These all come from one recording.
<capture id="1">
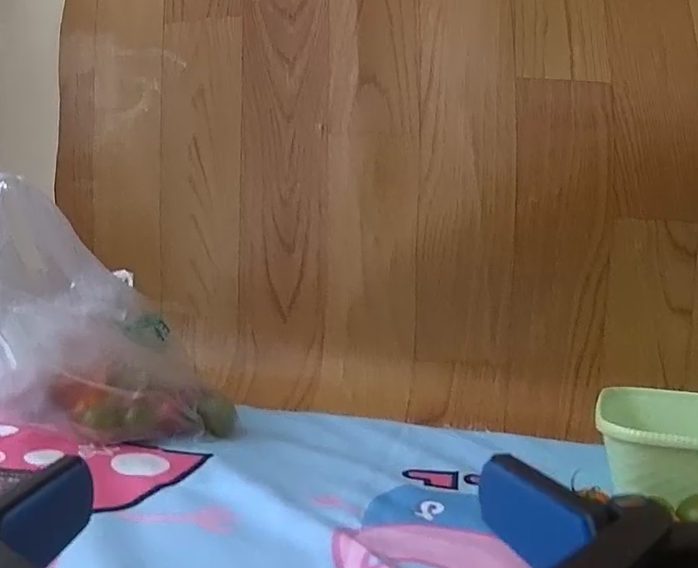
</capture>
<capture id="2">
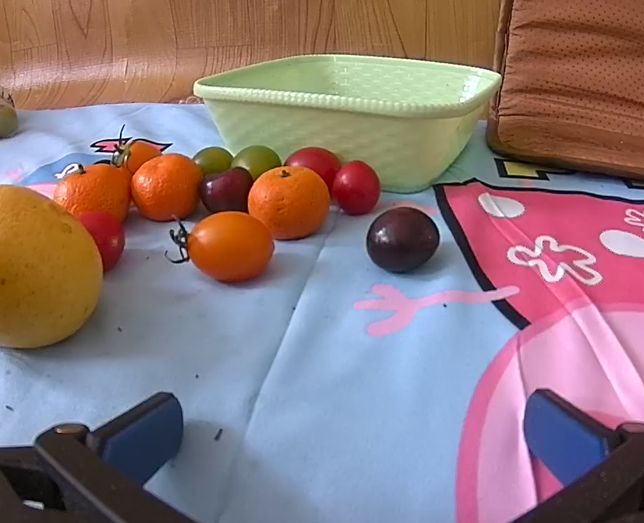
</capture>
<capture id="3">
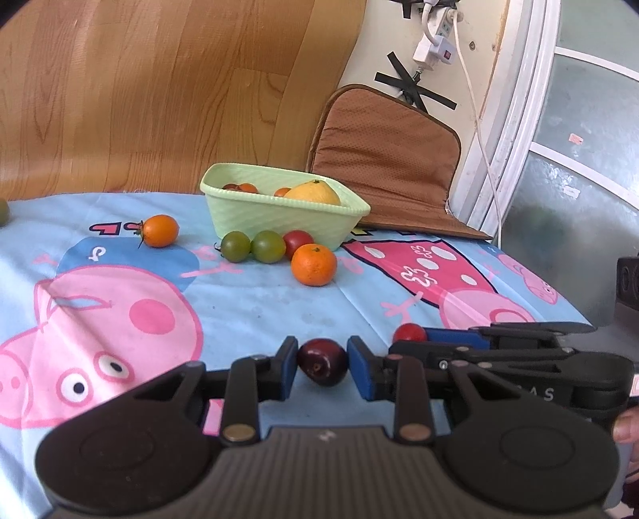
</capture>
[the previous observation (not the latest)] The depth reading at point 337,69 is 0.43 meters.
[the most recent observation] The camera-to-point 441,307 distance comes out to 0.27 meters.
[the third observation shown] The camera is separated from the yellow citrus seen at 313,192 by 0.30 meters.
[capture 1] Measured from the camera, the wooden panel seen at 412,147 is 0.57 meters away.
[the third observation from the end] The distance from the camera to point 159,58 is 0.62 meters.
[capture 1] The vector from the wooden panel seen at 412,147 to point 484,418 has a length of 0.26 meters.
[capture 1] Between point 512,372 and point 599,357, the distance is 0.09 meters.
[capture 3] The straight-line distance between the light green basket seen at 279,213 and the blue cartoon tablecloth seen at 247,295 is 0.09 meters.
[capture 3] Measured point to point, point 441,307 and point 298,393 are 0.18 meters apart.
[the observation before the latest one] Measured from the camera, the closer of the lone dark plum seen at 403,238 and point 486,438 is point 486,438.
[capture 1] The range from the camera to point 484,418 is 0.56 meters.
